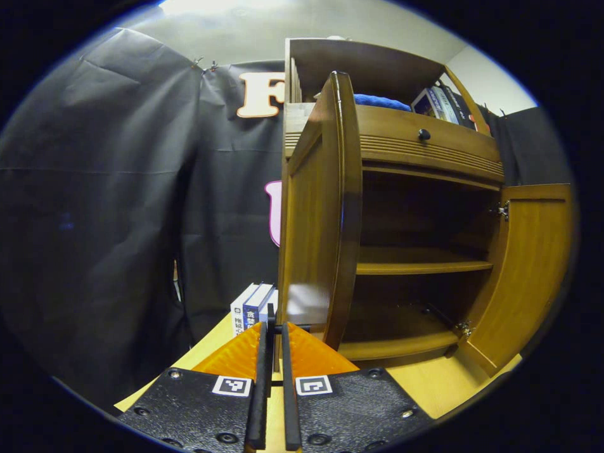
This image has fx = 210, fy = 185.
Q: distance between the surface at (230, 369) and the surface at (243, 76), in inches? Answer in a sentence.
The real-world distance between the surface at (230, 369) and the surface at (243, 76) is approximately 41.6 in.
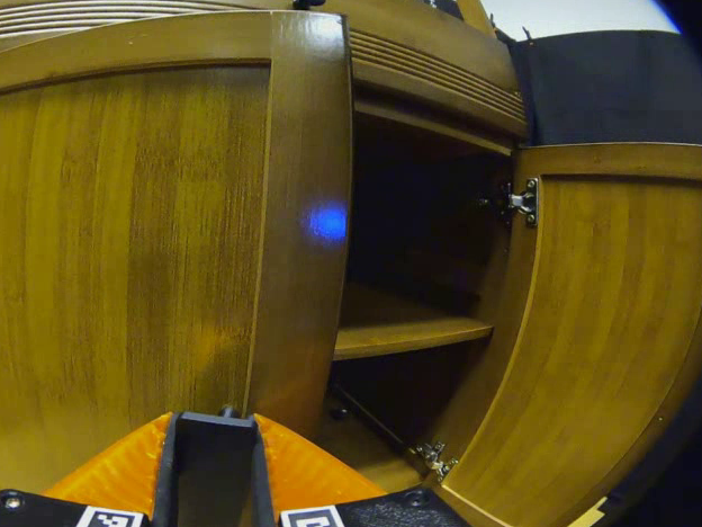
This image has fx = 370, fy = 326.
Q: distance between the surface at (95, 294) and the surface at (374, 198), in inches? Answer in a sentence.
The real-world distance between the surface at (95, 294) and the surface at (374, 198) is approximately 19.2 in.
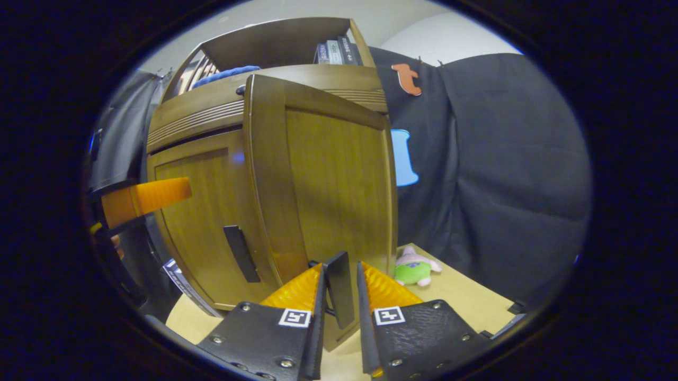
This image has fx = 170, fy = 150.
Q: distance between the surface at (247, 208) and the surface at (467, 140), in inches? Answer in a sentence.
The real-world distance between the surface at (247, 208) and the surface at (467, 140) is approximately 43.1 in.
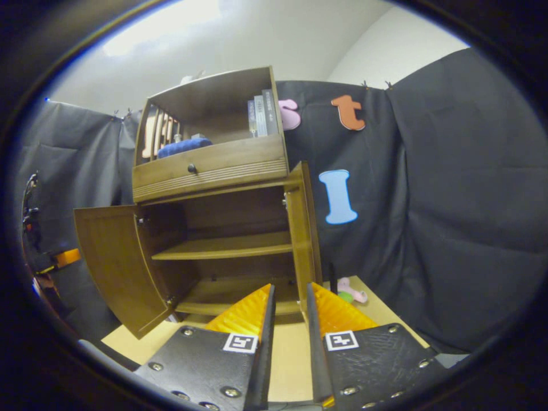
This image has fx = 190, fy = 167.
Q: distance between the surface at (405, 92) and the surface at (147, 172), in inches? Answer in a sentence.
The real-world distance between the surface at (405, 92) and the surface at (147, 172) is approximately 55.0 in.
